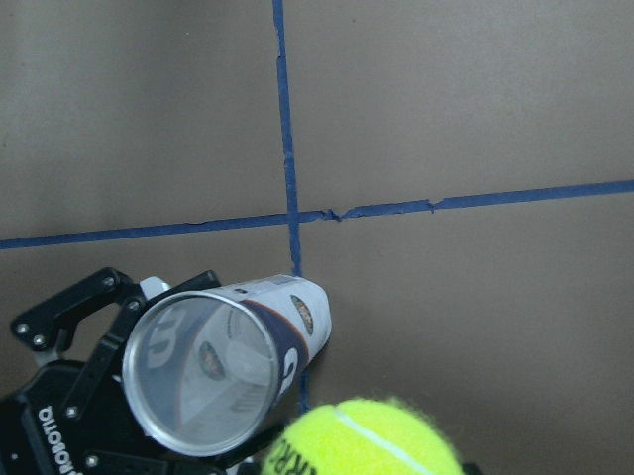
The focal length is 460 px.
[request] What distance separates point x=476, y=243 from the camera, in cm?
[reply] Approximately 39.7 centimetres.
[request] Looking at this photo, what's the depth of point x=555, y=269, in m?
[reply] It's 0.383 metres away.
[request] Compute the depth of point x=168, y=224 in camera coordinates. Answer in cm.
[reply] It's about 45.5 centimetres away.
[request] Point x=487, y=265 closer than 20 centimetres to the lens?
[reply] No.
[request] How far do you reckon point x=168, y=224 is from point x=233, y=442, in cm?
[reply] Estimated: 28.4 centimetres.
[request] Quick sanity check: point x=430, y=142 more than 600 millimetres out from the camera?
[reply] No.
